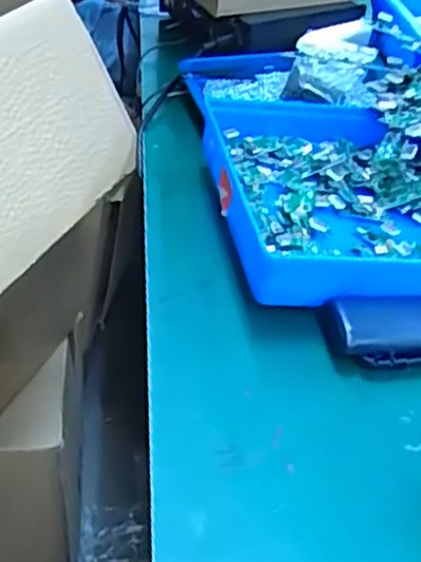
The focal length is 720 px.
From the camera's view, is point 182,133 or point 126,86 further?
point 126,86

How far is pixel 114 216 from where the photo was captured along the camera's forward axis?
1174 millimetres

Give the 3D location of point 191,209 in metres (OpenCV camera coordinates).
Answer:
(-0.017, -0.061, 0.606)

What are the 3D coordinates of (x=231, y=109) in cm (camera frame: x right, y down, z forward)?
(1.8, -15.4, 64.4)

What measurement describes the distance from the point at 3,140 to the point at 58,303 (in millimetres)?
461

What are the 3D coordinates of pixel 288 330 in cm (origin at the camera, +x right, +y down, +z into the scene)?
(5.2, 3.3, 49.6)

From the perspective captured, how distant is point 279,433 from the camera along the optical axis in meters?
0.425

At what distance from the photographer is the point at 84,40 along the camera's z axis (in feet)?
2.214

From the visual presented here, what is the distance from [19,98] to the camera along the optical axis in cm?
59.1

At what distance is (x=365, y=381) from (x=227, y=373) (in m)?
0.086

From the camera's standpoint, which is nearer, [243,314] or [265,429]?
[265,429]

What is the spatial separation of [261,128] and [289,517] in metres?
0.372

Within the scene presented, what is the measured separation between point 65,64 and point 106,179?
0.112 metres

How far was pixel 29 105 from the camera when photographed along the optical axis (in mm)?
597

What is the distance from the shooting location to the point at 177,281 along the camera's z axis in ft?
1.734

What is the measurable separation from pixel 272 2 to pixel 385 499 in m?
0.626

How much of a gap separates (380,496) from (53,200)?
35.6 centimetres

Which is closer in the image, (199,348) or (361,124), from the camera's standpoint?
(199,348)

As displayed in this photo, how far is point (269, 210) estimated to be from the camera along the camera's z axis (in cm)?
55.2

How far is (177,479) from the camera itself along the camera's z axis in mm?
390

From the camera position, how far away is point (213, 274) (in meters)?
0.535

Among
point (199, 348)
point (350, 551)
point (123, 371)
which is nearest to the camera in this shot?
point (350, 551)

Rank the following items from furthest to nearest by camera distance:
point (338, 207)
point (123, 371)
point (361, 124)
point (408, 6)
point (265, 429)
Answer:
point (123, 371) → point (408, 6) → point (361, 124) → point (338, 207) → point (265, 429)
